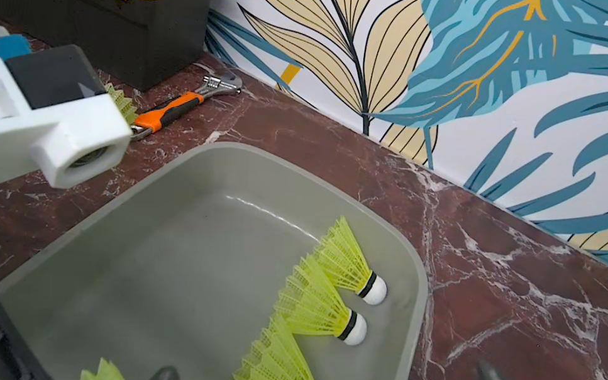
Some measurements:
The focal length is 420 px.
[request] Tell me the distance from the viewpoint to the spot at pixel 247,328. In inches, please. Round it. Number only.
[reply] 15
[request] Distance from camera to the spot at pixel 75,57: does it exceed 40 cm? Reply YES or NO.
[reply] NO
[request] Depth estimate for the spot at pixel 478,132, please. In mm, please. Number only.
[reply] 586
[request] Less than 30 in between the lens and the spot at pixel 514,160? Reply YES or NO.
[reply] YES
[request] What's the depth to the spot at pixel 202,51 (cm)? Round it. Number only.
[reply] 66
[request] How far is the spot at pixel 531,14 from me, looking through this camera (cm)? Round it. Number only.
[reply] 49
